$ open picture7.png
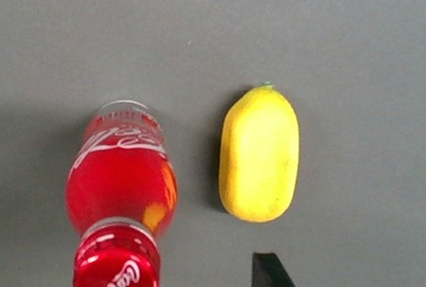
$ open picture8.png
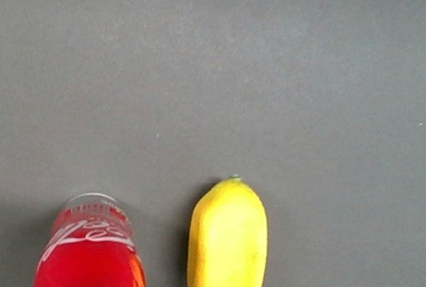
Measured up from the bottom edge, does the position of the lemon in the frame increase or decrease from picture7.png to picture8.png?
decrease
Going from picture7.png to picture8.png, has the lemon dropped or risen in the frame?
dropped
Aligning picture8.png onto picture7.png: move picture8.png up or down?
up
